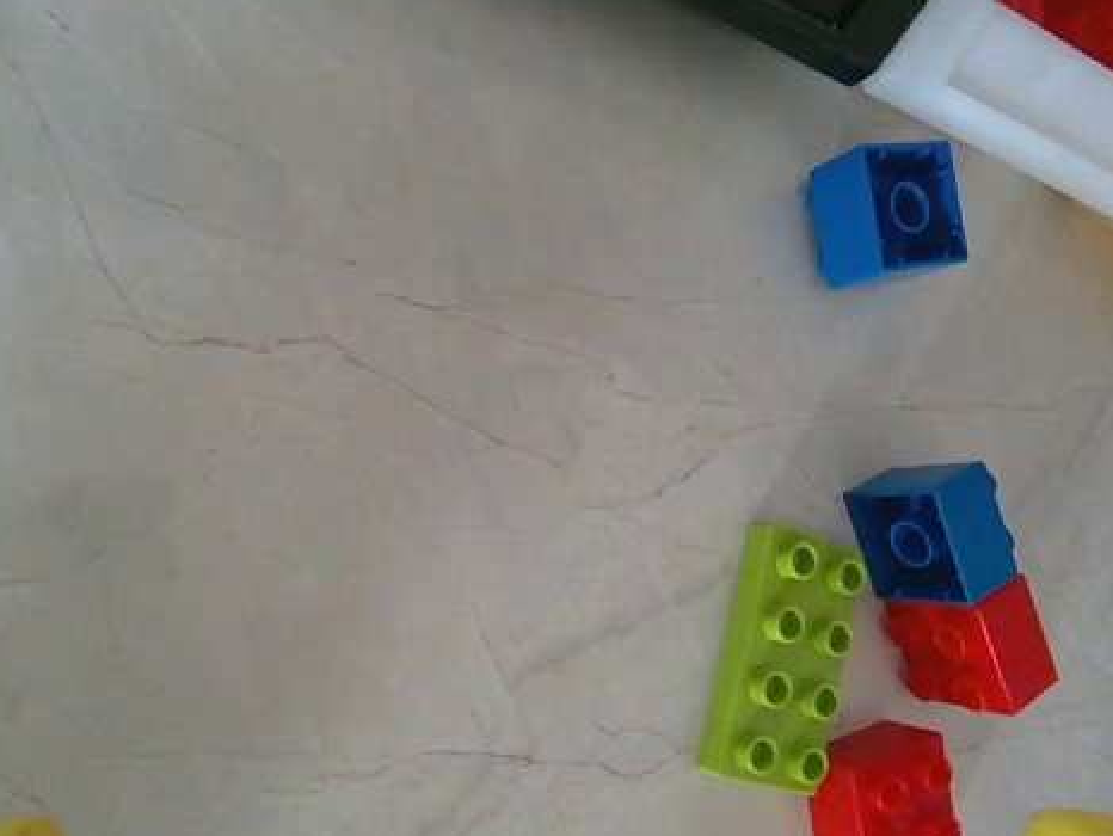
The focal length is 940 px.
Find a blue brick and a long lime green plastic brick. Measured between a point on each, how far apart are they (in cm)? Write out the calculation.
Blue brick: at (884, 201), depth ≈ 23.5 cm
Long lime green plastic brick: at (789, 643), depth ≈ 22.7 cm
Offset in the image plane ≈ 11.3 cm
Depth offset = 23.5 − 22.7 = 0.8 cm
Straight-line distance = √(offset in the image plane² + depth offset²) = √(11.3² + 0.8²) = 11.3 cm
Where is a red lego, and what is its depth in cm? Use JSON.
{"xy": [884, 815], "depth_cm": 23.2}
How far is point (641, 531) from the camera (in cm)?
22.7
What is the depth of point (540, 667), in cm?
21.5
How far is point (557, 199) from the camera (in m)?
0.220
